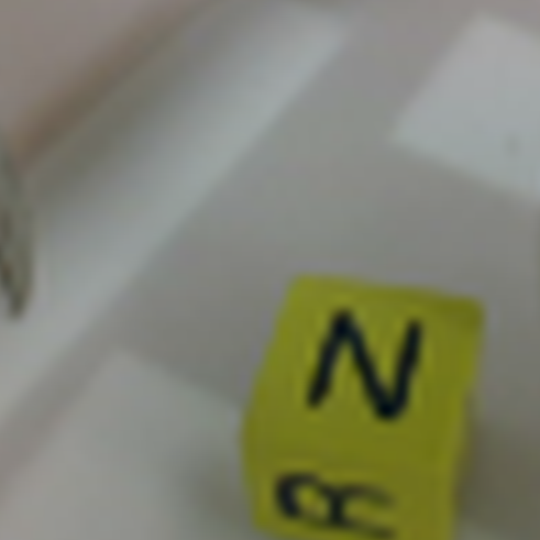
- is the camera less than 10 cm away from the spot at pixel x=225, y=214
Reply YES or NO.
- NO.
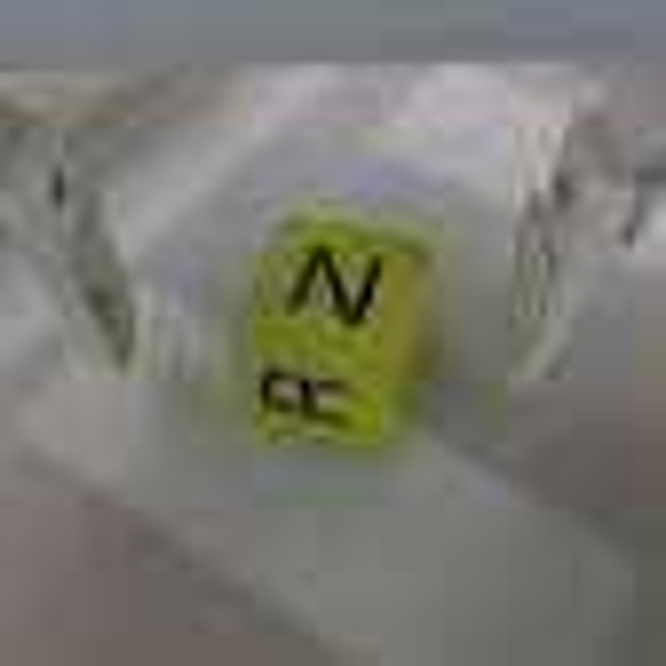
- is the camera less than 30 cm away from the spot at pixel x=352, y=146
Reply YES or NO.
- YES.
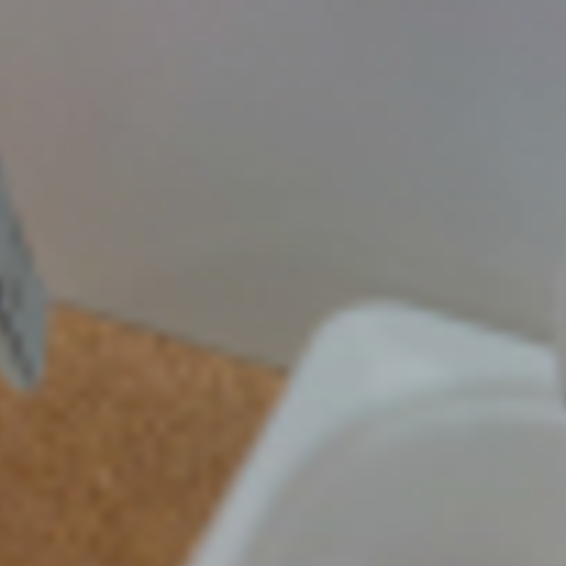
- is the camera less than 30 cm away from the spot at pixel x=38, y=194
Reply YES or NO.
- NO.
